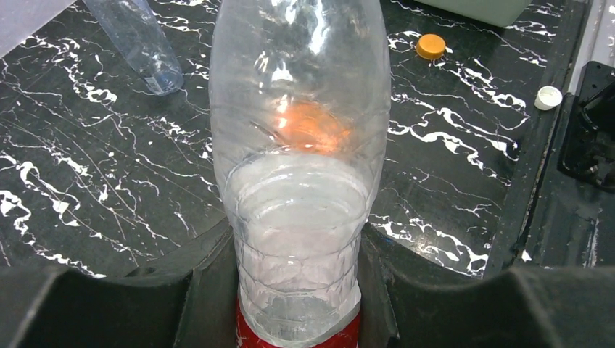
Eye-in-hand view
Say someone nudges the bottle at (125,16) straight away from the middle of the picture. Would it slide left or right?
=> left
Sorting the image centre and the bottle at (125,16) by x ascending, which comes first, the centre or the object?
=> the object
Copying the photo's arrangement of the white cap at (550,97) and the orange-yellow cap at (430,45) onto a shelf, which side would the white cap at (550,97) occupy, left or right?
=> right
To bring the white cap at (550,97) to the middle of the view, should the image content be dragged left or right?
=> left
